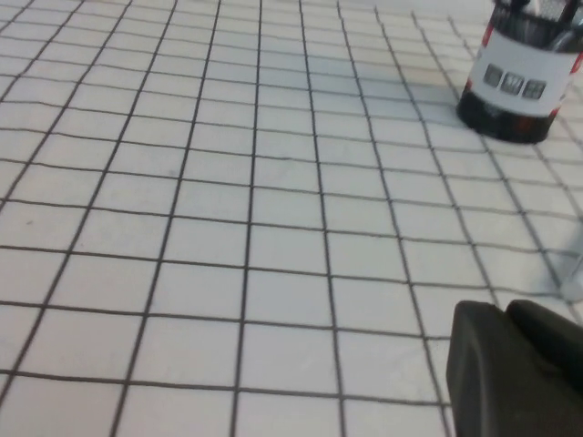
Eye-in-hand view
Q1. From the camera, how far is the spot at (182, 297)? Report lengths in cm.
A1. 29.1

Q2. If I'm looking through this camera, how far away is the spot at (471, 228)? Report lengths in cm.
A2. 37.3

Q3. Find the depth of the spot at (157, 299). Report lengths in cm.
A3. 28.8

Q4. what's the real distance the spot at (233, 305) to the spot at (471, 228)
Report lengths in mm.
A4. 177

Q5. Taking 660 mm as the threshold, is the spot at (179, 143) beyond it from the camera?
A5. No.

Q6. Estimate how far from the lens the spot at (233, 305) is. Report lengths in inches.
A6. 11.5

